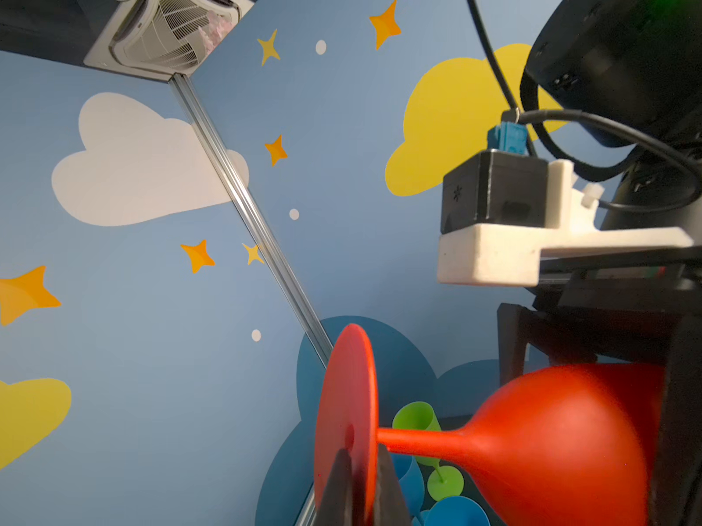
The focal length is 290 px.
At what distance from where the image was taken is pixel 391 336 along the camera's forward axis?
0.75 metres

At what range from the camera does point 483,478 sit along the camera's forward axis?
0.10 m

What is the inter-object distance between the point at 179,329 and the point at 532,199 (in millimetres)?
558

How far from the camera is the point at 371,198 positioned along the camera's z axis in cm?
64.8

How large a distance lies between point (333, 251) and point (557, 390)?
2.045ft

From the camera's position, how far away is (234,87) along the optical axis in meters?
0.66

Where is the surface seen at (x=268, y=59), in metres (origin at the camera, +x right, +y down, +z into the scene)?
(-0.161, -0.368, 0.623)

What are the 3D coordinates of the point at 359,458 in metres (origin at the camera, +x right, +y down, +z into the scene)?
(0.002, 0.052, 0.079)

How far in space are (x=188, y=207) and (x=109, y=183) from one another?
12.7 cm

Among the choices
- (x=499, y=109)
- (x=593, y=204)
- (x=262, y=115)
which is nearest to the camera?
(x=593, y=204)

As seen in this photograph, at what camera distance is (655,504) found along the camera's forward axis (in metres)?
0.09

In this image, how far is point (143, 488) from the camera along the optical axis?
15.28 inches

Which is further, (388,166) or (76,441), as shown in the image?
(388,166)

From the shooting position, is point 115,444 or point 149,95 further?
point 149,95

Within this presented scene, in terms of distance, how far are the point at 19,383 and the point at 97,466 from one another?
12.8cm

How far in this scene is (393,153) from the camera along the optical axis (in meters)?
0.60

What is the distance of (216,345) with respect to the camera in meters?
0.55

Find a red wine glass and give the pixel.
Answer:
(556,437)
